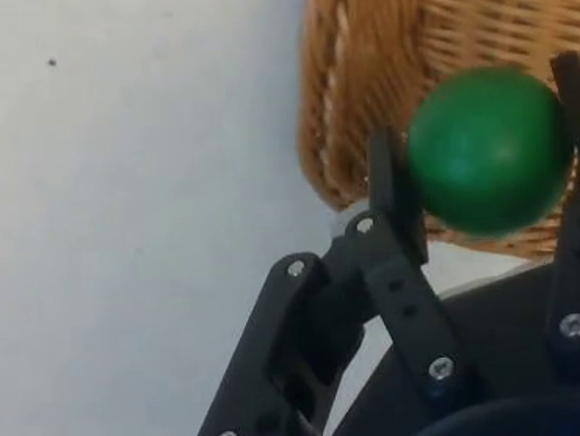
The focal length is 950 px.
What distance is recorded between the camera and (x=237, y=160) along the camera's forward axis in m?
0.383

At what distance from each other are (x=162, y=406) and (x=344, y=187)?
0.201 metres

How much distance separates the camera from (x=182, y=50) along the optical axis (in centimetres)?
36.0

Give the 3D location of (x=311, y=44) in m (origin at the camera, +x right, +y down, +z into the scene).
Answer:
(0.006, -0.051, 0.283)

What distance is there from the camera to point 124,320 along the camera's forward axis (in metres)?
0.436

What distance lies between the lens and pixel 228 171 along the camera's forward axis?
386mm

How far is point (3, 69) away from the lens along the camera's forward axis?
1.228 feet

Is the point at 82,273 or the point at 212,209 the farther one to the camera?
the point at 82,273

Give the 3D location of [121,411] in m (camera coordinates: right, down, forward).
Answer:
(-0.081, 0.094, 0.468)

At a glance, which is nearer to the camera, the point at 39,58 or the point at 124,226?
the point at 39,58

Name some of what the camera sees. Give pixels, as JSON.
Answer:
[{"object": "green ball", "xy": [488, 149]}]

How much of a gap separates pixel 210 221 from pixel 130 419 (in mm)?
127

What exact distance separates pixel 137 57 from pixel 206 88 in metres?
0.027

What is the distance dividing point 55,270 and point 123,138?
0.252ft

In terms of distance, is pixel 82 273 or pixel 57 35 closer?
pixel 57 35

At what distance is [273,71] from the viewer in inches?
14.16

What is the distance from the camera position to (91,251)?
1.368ft

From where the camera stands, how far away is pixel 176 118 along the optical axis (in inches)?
14.80
